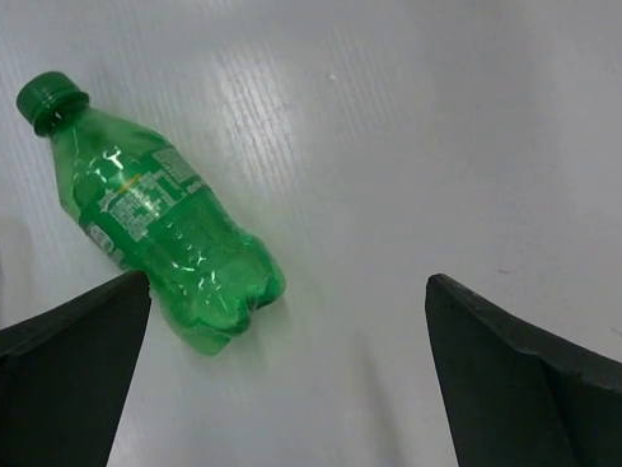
Q1. what is distance of pixel (181, 412) to the camera
A1. The estimated depth of pixel (181, 412) from the camera is 27.8 cm.

Q2. is there a green bottle here
Return a boolean.
A2. true

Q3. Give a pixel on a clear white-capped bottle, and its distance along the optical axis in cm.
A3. I can't spot any clear white-capped bottle.

